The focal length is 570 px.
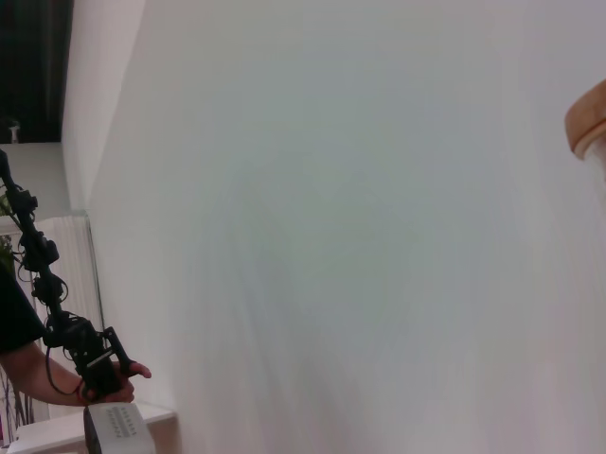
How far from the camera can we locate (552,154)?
49.6 centimetres

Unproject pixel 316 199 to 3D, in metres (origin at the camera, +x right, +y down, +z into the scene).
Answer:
(0.011, -0.044, 0.846)

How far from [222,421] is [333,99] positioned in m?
0.844

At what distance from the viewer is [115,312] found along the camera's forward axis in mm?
2360

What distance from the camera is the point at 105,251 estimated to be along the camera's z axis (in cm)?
243.7

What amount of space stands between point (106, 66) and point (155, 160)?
675 mm

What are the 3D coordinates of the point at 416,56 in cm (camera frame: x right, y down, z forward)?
(11.7, -18.9, 63.0)

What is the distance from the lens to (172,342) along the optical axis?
1.626m

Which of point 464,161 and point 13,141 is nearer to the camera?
point 464,161

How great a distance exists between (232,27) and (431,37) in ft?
1.799

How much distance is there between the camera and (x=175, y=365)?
1619 mm

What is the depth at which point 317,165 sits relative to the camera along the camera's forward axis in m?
0.834

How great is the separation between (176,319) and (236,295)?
469 millimetres

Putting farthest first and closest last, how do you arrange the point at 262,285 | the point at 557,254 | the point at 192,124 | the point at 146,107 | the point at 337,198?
1. the point at 146,107
2. the point at 192,124
3. the point at 262,285
4. the point at 337,198
5. the point at 557,254

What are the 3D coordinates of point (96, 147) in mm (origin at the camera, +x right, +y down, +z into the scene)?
(-875, -336, 2368)

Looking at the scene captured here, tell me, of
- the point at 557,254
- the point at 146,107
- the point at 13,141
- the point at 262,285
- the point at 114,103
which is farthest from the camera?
the point at 13,141

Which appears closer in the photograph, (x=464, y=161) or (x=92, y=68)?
(x=464, y=161)

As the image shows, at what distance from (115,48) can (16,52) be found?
2157 millimetres

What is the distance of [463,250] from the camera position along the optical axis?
1.955 feet

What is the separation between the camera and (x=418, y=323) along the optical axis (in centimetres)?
66.9

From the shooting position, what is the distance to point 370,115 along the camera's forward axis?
2.336ft

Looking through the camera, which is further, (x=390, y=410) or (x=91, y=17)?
(x=91, y=17)

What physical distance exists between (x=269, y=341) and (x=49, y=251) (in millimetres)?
510
